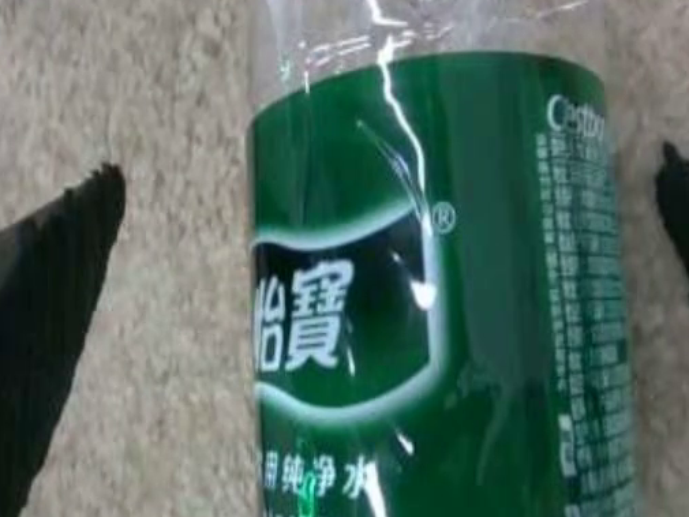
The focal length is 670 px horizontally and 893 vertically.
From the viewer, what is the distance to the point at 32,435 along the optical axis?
0.302 ft

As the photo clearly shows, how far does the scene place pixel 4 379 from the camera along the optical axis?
0.276ft

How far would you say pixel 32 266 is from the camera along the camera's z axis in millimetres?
93

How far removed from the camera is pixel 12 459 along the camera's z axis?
3.42 inches

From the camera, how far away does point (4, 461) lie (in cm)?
8.4

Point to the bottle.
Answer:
[435,302]
